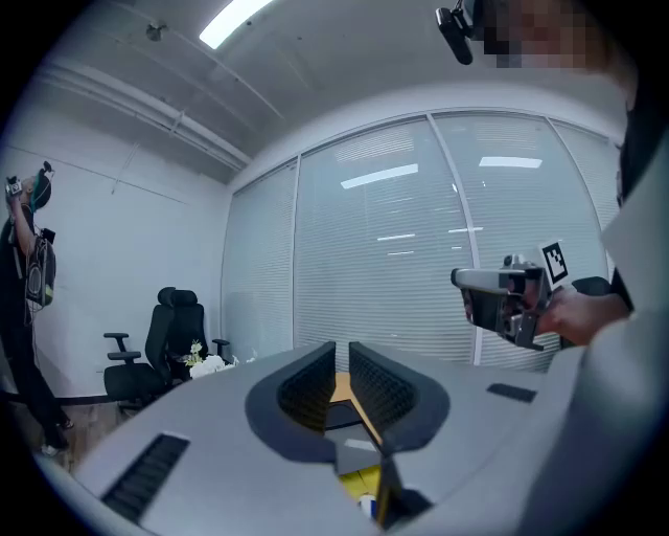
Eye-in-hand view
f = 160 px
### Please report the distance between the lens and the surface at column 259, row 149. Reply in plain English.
162.3 centimetres or so.

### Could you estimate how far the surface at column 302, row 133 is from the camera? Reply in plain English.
Roughly 130.7 centimetres.

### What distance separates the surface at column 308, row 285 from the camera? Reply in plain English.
103.5 centimetres, roughly.

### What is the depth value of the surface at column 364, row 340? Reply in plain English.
Approximately 83.4 centimetres.

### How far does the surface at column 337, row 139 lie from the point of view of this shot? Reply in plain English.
Roughly 109.4 centimetres.

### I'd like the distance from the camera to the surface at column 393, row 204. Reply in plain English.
Estimated at 86.2 centimetres.

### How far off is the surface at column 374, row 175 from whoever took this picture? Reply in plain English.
It's 93.5 centimetres away.

